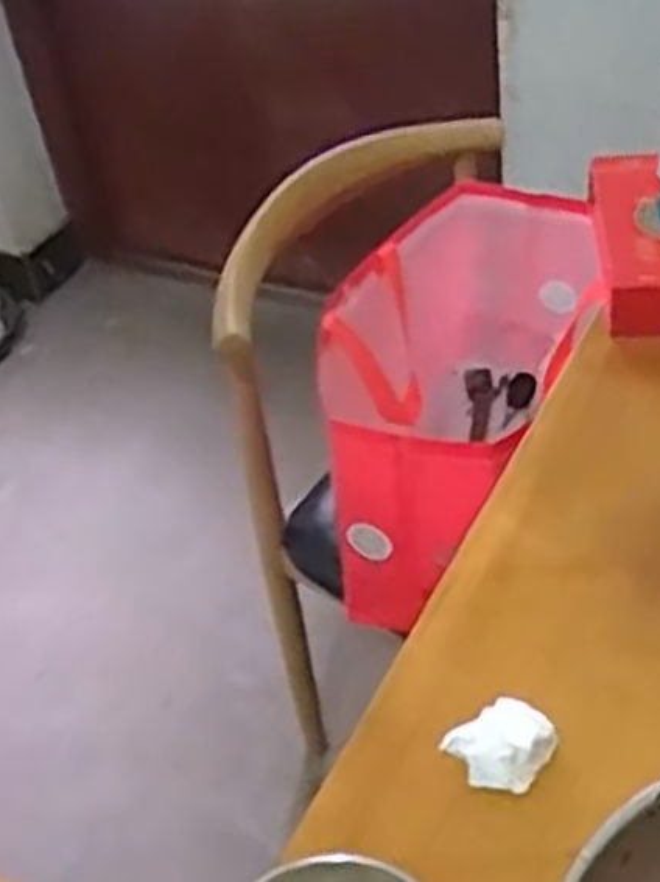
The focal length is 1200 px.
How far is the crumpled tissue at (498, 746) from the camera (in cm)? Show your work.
Edges: (467, 784), (547, 717)
True size ≈ 5.4 cm
Size in pixels = √((547 − 467)² + (784 − 717)²) = 104 px
Distance from the camera = focal length × true size / size in pixels = 1200 × 5.4 / 104 = 62.3 cm
